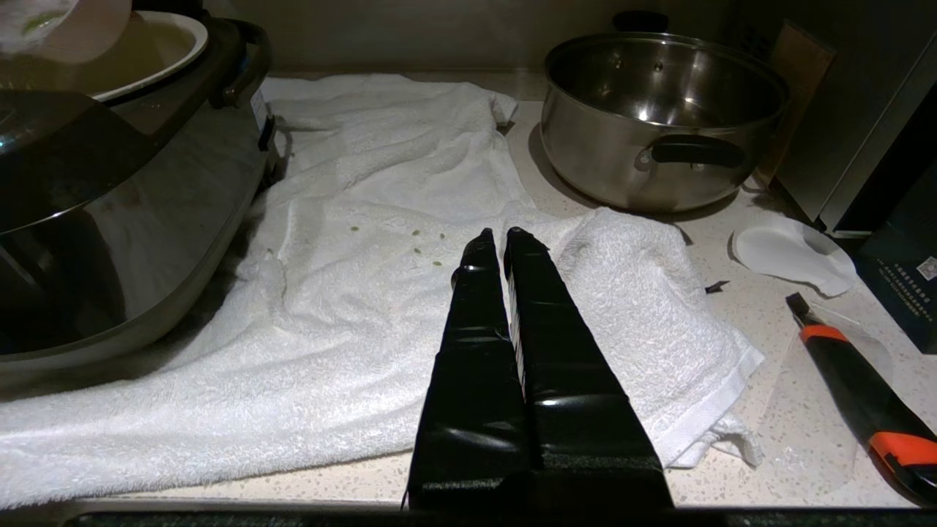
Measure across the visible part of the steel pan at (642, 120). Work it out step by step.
Real size: about 21.6 cm
Edge pixels: (542, 112), (769, 132)
Size in the image = sqrt((769 - 542)^2 + (132 - 112)^2) = 228 px
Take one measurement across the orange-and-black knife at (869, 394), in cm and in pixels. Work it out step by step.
Real size: about 4.1 cm
Edge pixels: (843, 419), (885, 380)
Size in the image = sqrt((885 - 843)^2 + (419 - 380)^2) = 57 px
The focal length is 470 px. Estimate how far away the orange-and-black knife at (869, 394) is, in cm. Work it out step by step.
Depth = focal length * real size / size in the image = 470 * 4.1 / 57 = 33.8 cm
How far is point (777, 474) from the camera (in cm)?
30.7
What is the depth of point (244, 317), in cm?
37.8
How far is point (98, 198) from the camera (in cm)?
26.0
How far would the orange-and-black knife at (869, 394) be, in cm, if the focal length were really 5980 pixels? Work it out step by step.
Depth = focal length * real size / size in the image = 5980 * 4.1 / 57 = 430.1 cm
